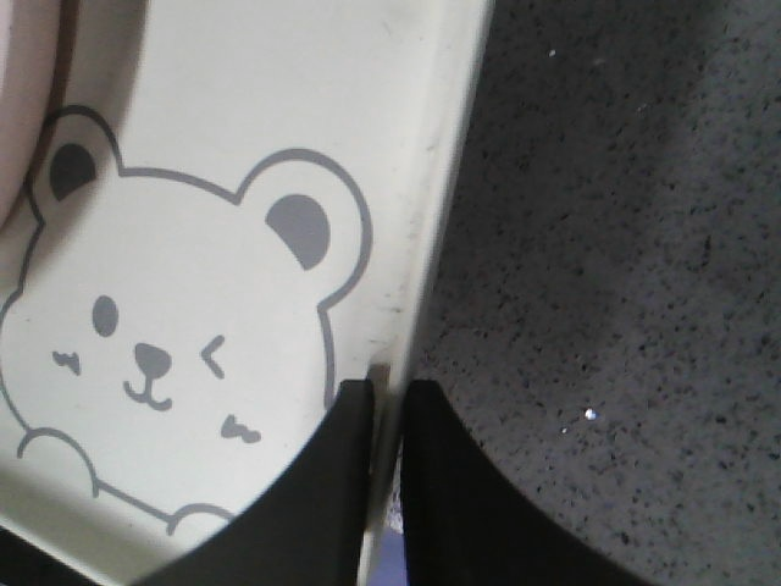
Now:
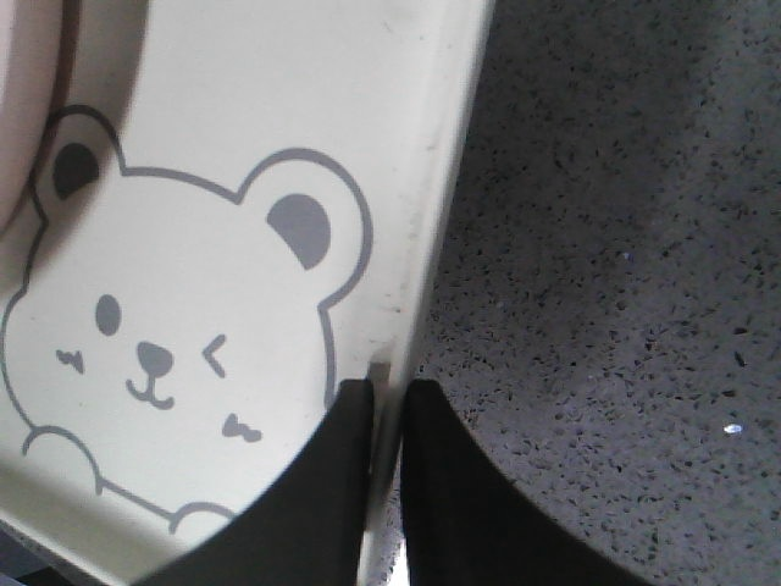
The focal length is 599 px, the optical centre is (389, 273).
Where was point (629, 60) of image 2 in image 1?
out of view
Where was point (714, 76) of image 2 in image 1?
out of view
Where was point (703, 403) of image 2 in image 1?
[755, 111]
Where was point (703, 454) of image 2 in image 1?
[756, 158]
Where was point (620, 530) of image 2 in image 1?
[674, 241]
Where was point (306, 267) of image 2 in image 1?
moved
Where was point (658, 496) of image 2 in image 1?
[712, 203]
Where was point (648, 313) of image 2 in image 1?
[700, 38]
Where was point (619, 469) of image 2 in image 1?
[673, 185]
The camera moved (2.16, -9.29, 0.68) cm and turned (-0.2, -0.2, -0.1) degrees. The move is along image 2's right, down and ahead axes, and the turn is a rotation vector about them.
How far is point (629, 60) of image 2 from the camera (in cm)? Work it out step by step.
Same point in image 1: out of view, so can't triangulate
Depth ≈ 20.9 cm
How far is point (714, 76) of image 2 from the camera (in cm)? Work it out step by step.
Same point in image 1: out of view, so can't triangulate
Depth ≈ 19.9 cm
